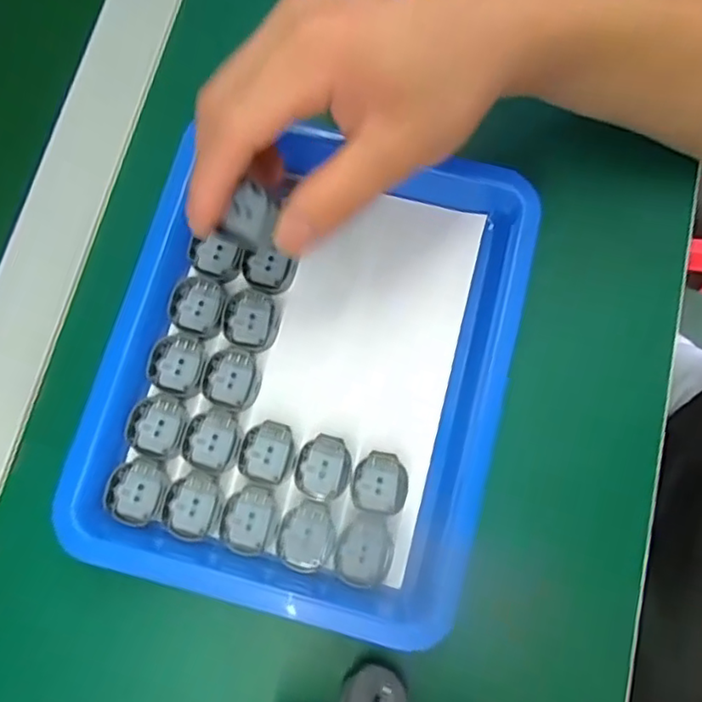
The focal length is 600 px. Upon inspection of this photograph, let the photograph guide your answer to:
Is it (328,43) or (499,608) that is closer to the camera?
(328,43)

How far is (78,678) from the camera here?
312 millimetres

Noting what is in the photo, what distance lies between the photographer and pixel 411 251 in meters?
0.30

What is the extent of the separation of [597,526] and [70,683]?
0.947 feet

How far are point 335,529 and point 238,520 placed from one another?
0.04 metres

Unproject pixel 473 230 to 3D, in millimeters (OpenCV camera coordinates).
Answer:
(62, -60, 302)

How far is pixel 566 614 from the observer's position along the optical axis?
310mm

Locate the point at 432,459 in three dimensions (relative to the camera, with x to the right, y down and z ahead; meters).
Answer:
(0.040, 0.053, 0.293)

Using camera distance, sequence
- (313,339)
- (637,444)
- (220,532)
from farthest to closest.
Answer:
1. (637,444)
2. (313,339)
3. (220,532)

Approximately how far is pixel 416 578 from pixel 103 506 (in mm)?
142

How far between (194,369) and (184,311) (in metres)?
0.03

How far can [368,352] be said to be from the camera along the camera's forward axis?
0.993ft

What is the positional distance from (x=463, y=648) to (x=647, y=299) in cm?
21.1

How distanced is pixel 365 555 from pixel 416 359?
99 millimetres

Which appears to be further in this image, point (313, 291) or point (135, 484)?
point (313, 291)

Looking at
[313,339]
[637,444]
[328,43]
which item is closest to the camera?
[328,43]

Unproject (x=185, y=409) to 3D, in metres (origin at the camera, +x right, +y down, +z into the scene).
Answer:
(-0.076, 0.027, 0.277)

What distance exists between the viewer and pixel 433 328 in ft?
1.00

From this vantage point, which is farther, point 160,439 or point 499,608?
point 499,608

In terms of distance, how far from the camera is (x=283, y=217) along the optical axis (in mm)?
223

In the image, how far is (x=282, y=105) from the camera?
0.20 m

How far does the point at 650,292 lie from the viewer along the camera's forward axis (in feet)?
1.10

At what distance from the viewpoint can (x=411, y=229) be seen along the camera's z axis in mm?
300
